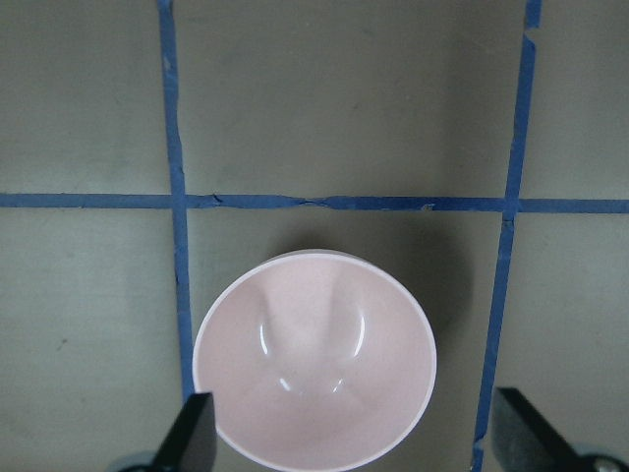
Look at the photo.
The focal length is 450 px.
Query: In this image, is the bowl seen at x=315, y=356 less than 450 millimeters from the tips of the fingers?
Result: yes
